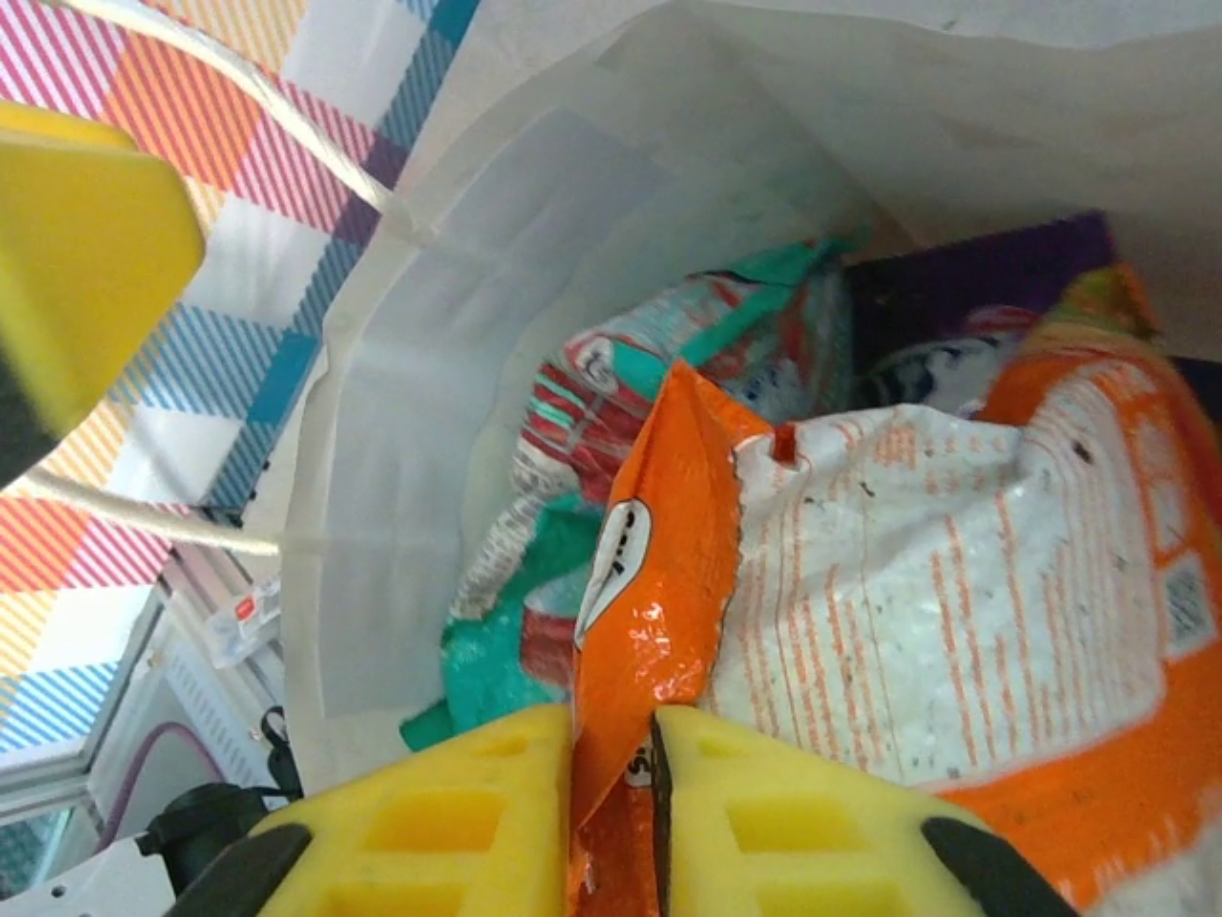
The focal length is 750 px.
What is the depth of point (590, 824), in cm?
8.8
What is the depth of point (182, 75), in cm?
46.6
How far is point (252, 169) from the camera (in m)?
0.527
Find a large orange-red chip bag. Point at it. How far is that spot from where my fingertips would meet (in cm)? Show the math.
Where the fingertips would meet: at (614, 744), depth ≈ 9.3 cm
Large orange-red chip bag: at (659, 591), depth ≈ 9.4 cm
Forward = object depth - fingertip depth = 9.4 - 9.3 = 0.1 cm
Right of the fingertips ≈ 0.6 cm
Down from the fingertips ≈ -1.9 cm
Distance = √(forward² + right² + down²) = √(0.1² + 0.6² + (-1.9)²) = 2.0 cm
